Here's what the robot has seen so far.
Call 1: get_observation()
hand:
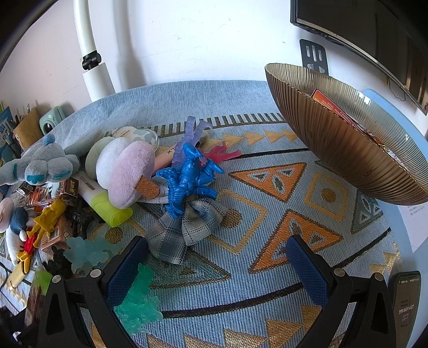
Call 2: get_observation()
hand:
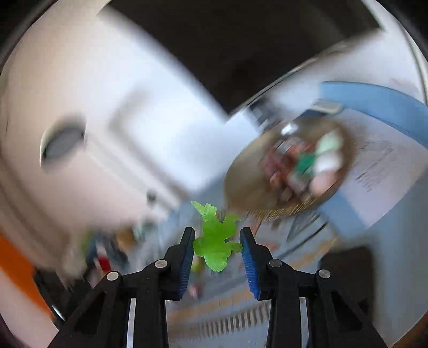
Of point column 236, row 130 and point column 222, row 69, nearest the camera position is point column 222, row 69.
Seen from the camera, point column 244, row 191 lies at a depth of 34.0 centimeters.
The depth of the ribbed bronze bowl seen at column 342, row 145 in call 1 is 7.8 centimeters.
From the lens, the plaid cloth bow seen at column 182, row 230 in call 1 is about 10.7 centimeters away.
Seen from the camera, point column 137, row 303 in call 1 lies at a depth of 7.6 centimeters.
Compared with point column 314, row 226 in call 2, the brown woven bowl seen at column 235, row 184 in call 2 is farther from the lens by 12.6 centimeters.
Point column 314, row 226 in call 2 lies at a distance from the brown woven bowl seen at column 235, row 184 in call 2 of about 18.5 centimeters.
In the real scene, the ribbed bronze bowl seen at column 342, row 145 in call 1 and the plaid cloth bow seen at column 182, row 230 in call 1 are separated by 12.1 centimeters, point to point.
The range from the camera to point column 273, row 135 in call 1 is 18.5 centimeters.
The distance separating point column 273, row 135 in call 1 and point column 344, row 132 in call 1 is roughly 11.9 centimeters.
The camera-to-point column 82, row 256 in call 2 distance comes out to 50.1 centimeters.
